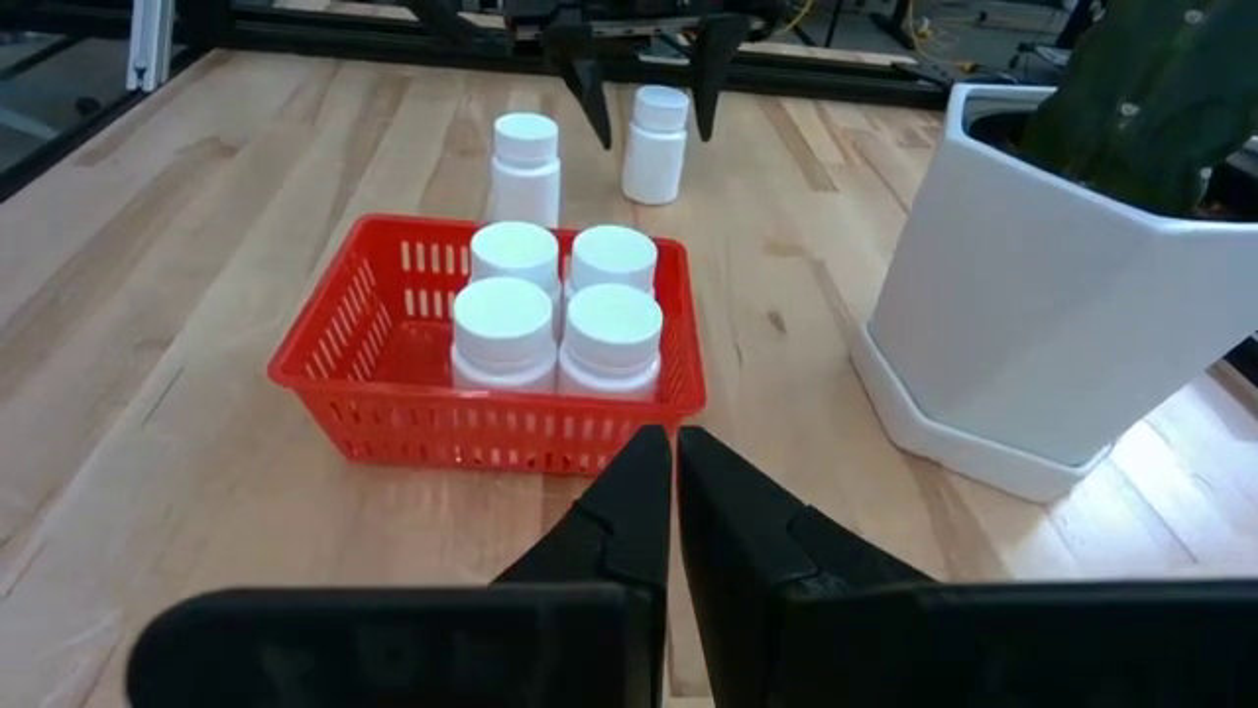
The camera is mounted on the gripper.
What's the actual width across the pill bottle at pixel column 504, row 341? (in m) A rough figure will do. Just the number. 0.03
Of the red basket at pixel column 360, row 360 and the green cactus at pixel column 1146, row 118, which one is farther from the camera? red basket
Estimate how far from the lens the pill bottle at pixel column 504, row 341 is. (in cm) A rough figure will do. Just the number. 22
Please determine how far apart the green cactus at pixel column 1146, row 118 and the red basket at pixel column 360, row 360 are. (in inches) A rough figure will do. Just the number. 12
